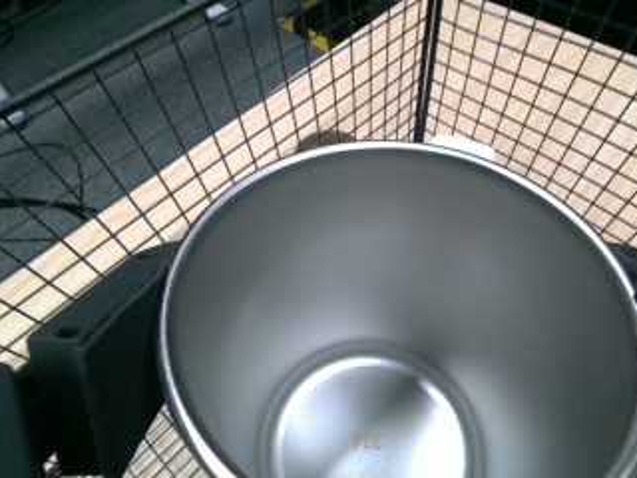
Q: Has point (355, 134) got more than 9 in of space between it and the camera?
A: Yes
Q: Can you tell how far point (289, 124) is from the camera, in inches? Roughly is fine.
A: 13 in
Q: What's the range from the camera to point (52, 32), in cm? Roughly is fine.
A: 164 cm
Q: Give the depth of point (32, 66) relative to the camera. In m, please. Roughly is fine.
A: 1.53 m
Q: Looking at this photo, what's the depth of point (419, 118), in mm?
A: 272 mm
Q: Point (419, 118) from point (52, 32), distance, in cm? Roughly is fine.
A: 183 cm
